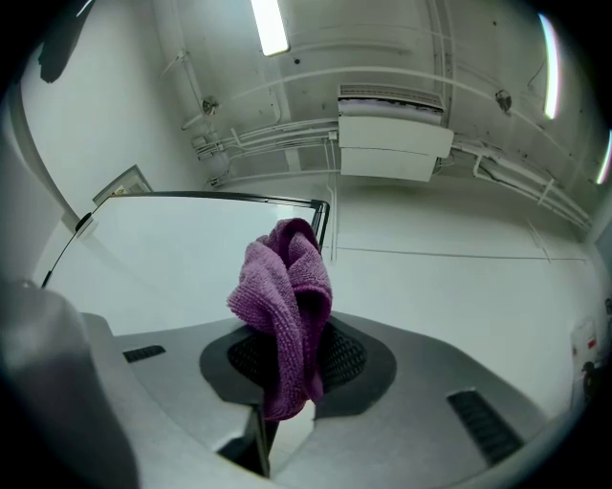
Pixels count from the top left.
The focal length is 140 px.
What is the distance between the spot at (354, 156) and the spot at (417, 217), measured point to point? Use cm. Approximately 75.0cm.
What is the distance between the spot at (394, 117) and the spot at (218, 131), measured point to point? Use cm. Approximately 187.0cm.
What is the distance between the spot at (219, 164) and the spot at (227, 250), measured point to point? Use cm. Approximately 209.7cm.
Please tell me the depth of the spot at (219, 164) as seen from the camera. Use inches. The spot at (219, 164) sits about 66.7in away.
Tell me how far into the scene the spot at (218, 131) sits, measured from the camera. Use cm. 138.2cm from the camera.
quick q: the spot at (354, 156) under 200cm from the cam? yes
